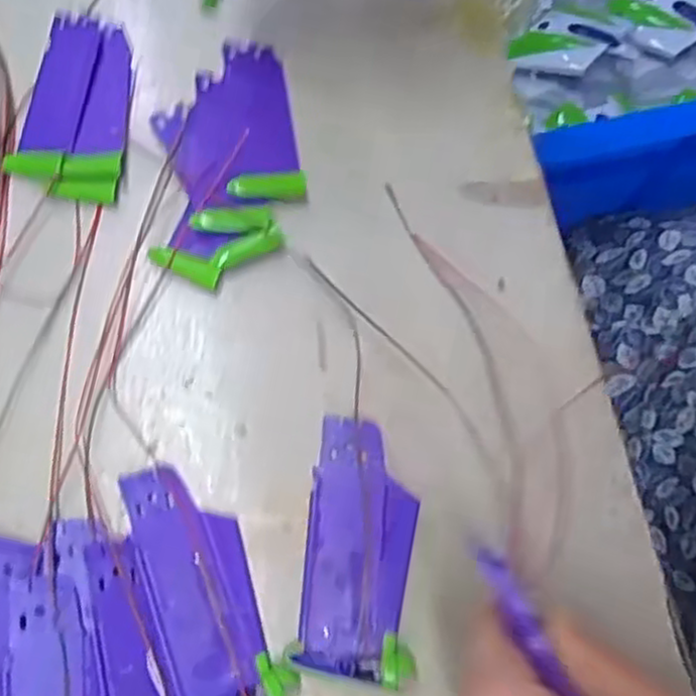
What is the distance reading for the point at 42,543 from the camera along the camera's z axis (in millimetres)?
254

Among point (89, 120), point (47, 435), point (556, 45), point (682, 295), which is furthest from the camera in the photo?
point (556, 45)

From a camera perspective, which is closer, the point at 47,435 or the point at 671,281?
the point at 47,435

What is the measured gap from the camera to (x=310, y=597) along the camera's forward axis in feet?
0.869

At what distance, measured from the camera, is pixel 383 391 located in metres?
0.290

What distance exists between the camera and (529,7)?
338 mm

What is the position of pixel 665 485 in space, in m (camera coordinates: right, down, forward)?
(0.161, 0.071, 0.414)

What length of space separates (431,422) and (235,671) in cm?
11.3

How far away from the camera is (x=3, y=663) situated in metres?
0.237

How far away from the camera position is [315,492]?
0.907 ft

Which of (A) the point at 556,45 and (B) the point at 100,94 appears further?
(A) the point at 556,45

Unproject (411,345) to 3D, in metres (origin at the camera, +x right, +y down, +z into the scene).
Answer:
(0.023, -0.001, 0.292)

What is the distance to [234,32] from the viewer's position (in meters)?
0.323

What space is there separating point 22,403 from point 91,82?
146 mm

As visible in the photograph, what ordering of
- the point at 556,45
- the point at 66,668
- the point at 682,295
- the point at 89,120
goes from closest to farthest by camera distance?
the point at 66,668 < the point at 89,120 < the point at 682,295 < the point at 556,45

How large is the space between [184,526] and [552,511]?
133mm

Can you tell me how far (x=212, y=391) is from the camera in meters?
0.285

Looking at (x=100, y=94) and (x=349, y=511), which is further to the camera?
(x=100, y=94)

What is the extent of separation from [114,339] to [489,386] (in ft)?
0.477

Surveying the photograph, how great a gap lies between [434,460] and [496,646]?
0.096m

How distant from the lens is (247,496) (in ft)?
0.901

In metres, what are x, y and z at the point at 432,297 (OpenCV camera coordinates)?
(0.031, -0.021, 0.299)

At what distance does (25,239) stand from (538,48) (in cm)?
51.7
